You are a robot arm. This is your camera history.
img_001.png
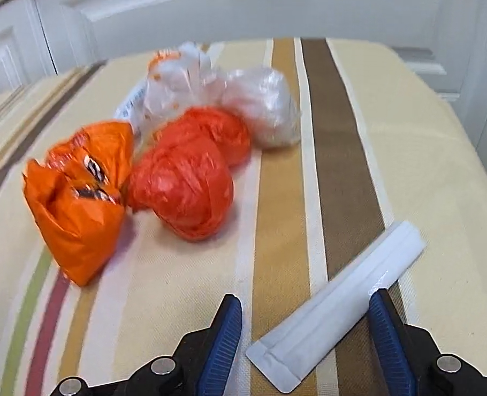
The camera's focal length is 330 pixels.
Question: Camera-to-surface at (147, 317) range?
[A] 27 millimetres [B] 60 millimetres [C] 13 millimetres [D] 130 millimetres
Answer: D

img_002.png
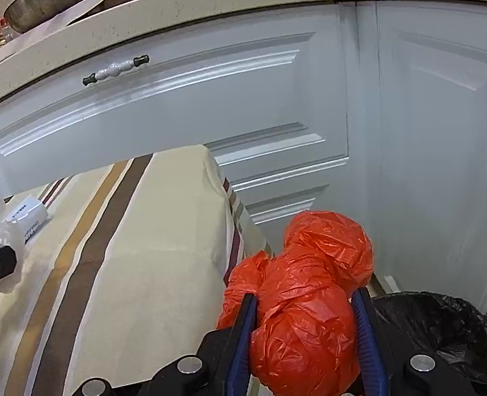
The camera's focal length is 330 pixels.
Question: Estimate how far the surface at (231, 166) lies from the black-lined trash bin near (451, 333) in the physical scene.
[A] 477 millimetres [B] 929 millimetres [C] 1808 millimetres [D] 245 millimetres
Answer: A

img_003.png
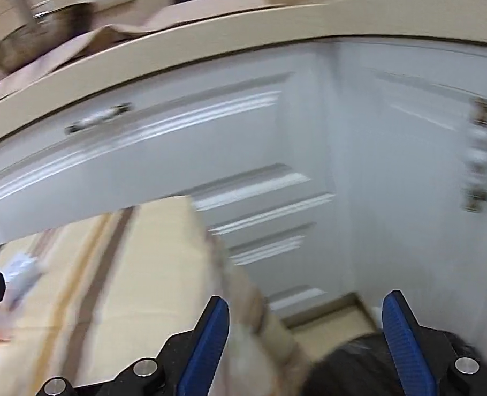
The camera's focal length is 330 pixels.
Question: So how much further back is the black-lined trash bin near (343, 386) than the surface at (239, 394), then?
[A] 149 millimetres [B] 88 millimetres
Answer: A

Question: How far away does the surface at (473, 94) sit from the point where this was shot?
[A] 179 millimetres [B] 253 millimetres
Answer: B

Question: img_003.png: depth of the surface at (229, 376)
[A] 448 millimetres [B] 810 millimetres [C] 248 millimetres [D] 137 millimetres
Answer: C

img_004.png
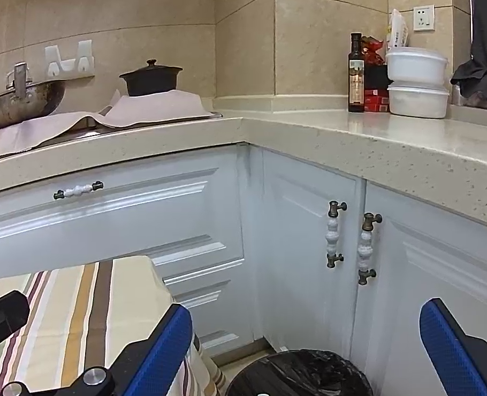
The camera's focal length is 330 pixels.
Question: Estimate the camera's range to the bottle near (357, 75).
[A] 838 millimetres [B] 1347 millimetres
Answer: A

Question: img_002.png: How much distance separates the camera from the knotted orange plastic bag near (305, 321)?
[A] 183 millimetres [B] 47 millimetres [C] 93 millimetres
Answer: C

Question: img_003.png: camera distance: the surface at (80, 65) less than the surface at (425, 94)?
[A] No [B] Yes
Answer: A

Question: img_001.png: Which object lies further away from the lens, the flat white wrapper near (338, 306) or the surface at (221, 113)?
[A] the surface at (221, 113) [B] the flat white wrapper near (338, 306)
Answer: A

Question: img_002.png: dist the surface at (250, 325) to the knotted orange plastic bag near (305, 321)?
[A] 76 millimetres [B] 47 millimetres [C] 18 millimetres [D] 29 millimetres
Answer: C

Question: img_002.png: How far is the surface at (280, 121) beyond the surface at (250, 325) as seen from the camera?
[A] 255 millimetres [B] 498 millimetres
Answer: B

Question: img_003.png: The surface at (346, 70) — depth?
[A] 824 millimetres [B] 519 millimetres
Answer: B

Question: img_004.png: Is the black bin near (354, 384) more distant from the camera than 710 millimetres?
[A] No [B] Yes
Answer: A

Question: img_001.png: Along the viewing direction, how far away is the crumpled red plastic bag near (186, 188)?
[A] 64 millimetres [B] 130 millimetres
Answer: B

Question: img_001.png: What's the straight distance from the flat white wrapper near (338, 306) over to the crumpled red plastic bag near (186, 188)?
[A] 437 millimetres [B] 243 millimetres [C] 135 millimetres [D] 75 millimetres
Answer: D

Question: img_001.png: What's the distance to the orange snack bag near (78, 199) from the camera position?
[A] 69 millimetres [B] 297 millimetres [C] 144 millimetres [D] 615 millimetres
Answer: C

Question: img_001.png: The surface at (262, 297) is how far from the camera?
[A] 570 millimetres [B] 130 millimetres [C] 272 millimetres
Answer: B

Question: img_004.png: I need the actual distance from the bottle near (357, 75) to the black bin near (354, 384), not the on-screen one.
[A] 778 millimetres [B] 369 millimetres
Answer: A

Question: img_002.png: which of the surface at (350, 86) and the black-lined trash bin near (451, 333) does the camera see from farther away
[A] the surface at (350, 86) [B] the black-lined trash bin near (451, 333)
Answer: A

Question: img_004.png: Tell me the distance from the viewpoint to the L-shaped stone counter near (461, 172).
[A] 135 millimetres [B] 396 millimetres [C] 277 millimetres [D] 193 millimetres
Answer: C

